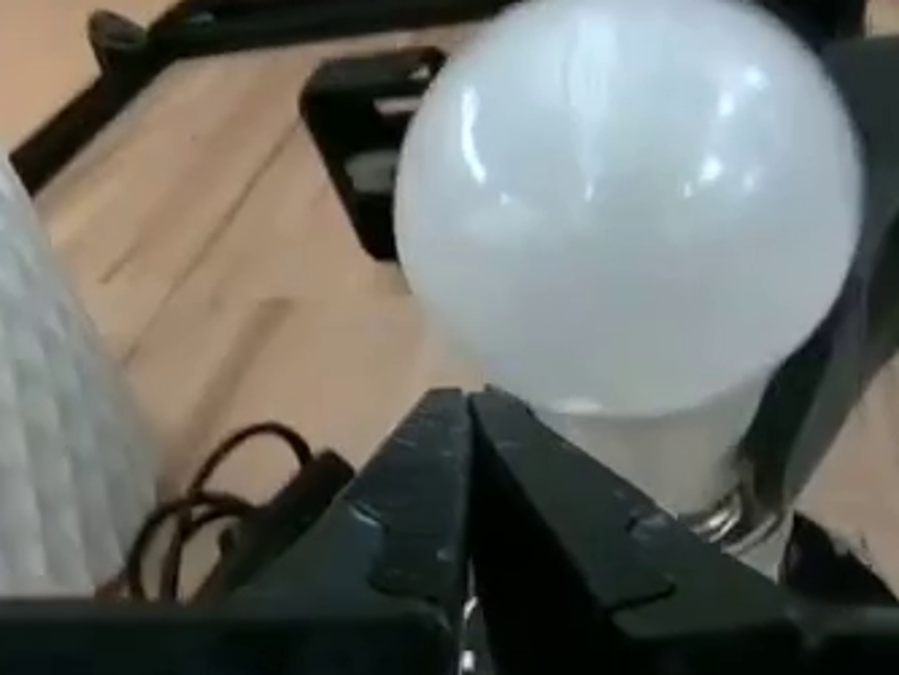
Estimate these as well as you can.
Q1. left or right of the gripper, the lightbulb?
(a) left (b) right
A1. b

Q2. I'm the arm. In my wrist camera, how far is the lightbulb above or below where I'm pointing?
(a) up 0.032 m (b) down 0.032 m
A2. a

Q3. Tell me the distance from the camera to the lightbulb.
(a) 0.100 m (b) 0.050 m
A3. a

